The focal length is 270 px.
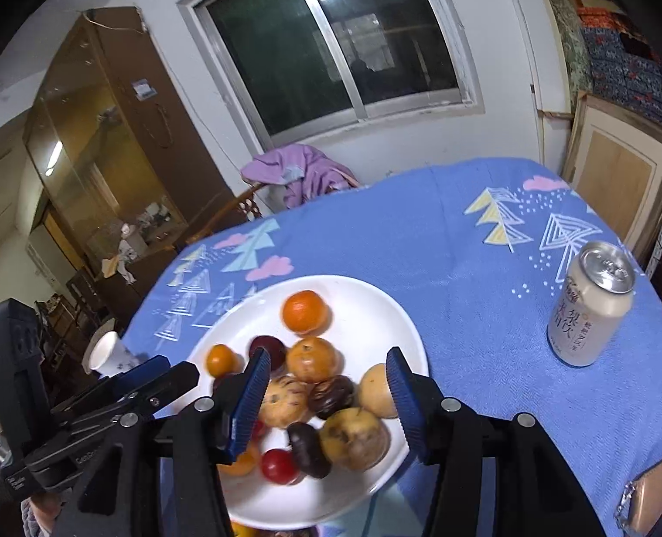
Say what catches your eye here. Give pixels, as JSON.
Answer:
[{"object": "chain", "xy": [629, 488]}, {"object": "drink can", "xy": [594, 306]}]

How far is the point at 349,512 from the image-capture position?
0.14 m

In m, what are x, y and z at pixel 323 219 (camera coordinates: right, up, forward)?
(-0.013, 0.085, 0.457)

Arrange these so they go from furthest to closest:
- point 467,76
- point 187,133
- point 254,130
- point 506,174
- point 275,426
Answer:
1. point 254,130
2. point 187,133
3. point 467,76
4. point 506,174
5. point 275,426

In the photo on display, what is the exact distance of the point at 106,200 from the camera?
1.33 meters

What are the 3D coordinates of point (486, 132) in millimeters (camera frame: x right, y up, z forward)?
(723, 651, 987)

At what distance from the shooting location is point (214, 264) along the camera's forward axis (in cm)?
50.3

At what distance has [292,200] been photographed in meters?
1.07

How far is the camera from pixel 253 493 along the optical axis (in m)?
0.16

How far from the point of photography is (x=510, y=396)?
159 mm

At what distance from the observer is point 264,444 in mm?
196

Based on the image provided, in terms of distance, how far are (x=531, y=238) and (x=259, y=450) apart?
373 mm

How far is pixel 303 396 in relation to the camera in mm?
192

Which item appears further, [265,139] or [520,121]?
[265,139]

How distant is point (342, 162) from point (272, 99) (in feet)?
1.74

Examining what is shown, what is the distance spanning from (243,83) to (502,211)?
1.41m

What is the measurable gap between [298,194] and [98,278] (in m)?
1.49

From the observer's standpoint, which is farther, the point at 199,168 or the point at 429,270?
the point at 199,168
